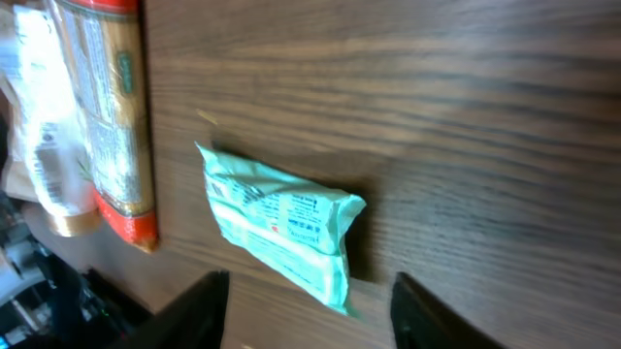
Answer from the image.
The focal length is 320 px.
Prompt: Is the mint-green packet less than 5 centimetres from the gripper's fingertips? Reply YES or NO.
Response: NO.

